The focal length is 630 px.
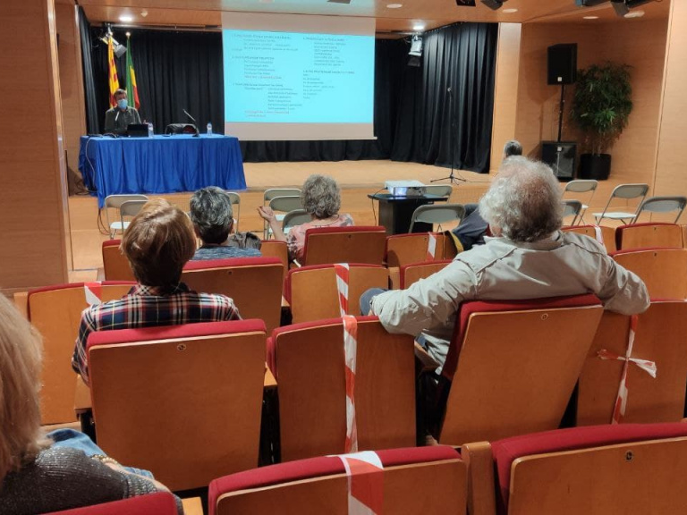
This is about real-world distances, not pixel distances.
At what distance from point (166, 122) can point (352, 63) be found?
5875mm

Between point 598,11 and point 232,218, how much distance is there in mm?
8887

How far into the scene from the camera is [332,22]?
9850 mm

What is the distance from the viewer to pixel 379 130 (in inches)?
623

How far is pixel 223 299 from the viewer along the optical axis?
6.49 ft

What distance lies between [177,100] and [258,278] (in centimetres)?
1272

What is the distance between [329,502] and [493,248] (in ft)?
3.74

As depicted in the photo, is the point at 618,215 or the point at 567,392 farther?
the point at 618,215

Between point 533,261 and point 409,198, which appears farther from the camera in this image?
point 409,198

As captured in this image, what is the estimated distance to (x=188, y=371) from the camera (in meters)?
1.68

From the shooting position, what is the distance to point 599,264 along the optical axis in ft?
6.72

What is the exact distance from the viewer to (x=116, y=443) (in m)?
1.73

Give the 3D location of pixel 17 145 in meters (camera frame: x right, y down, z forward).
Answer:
(-2.53, -0.87, 4.80)

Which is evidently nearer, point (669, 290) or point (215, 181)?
point (669, 290)

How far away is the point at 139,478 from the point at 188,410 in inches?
25.9

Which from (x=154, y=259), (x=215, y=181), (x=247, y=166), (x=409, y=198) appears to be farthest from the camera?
(x=247, y=166)

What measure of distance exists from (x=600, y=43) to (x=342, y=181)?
207 inches

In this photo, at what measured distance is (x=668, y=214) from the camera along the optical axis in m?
7.93

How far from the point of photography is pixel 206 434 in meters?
1.79

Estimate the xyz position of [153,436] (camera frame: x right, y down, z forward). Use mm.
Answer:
(-533, 502, 1742)

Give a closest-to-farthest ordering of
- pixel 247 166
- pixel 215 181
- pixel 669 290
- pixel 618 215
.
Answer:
pixel 669 290, pixel 618 215, pixel 215 181, pixel 247 166

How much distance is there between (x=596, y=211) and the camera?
10.1m

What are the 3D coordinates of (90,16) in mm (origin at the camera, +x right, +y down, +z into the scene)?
(-4604, -4391, 11306)
